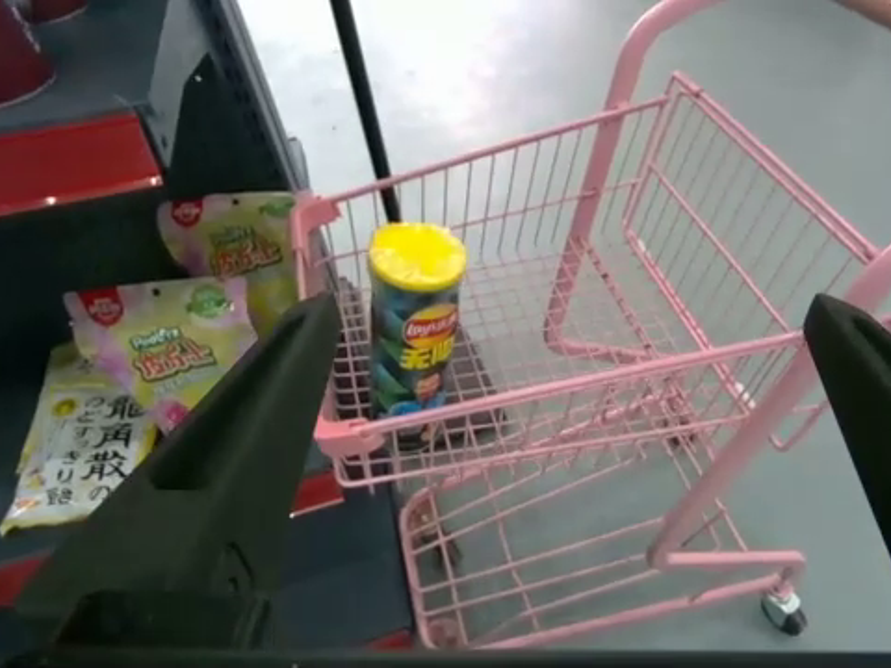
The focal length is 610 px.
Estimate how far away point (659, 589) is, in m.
1.068
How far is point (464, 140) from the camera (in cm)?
208.6
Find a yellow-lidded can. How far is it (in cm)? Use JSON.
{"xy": [416, 249], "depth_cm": 44.3}
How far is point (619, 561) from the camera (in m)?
1.099
